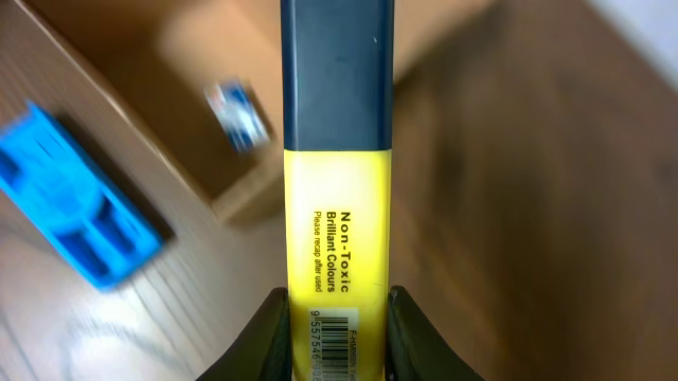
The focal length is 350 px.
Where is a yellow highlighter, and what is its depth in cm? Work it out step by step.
Location: (337, 31)
Edges: (285, 190), (390, 190)
Apparent span = 390 − 285 = 105 px
True span ≈ 2.3 cm
Depth = focal length × true span / apparent span = 350 × 2.3 / 105 = 7.7 cm
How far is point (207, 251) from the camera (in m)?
0.273
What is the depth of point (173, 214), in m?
0.275
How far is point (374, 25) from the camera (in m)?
0.070
